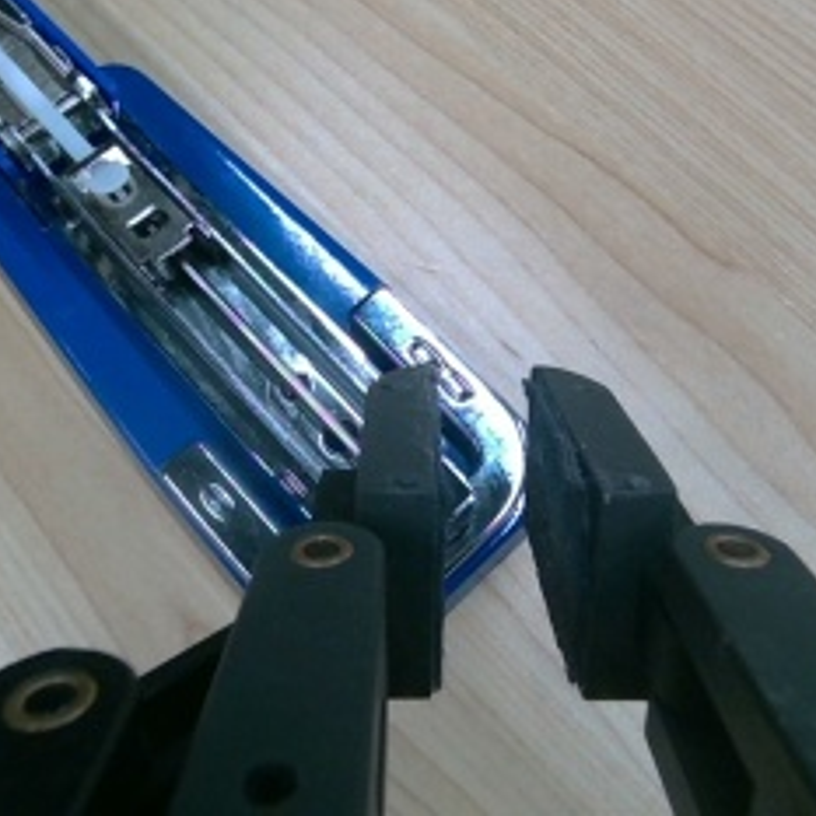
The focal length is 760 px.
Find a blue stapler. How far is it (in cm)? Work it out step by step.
Position in the image: (225, 327)
Edge pixels: (47, 332), (228, 151)
Size in pixels = √((228 − 47)² + (332 − 151)²) = 256 px
Real size ≈ 5.1 cm
Depth = focal length × real size ÷ size in pixels = 760 × 5.1 ÷ 256 = 15.1 cm
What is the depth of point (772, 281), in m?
0.159
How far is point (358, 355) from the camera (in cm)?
13.8
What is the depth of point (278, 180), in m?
0.167
